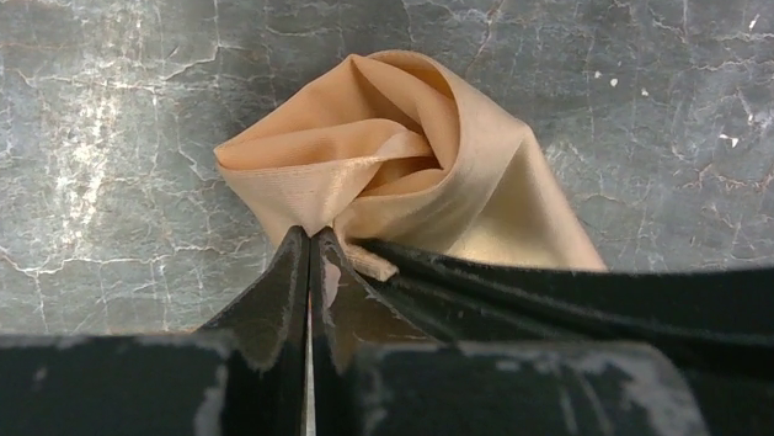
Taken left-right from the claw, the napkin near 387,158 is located 2cm to the right.
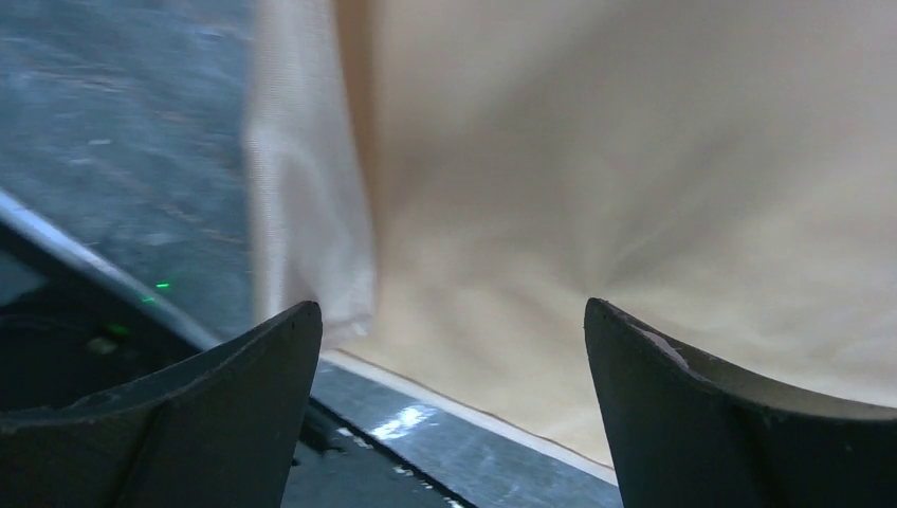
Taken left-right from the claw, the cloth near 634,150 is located 5cm to the right.
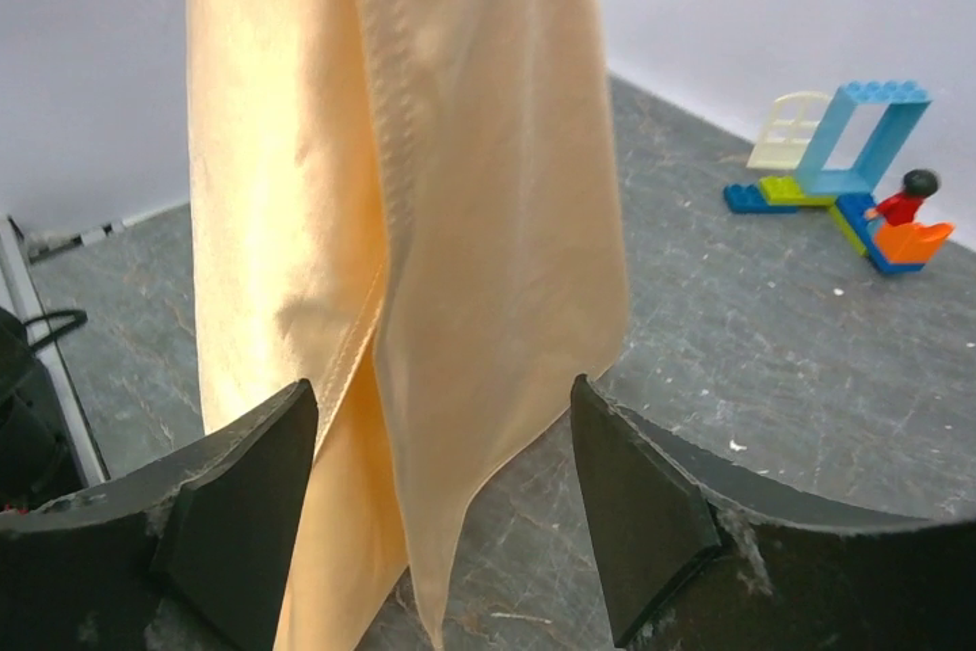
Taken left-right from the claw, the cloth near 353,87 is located 2cm to the left.
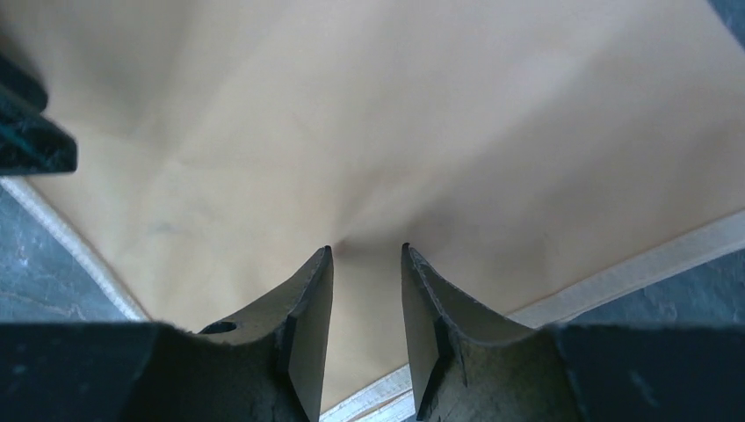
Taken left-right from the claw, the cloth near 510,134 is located 5cm to the right.
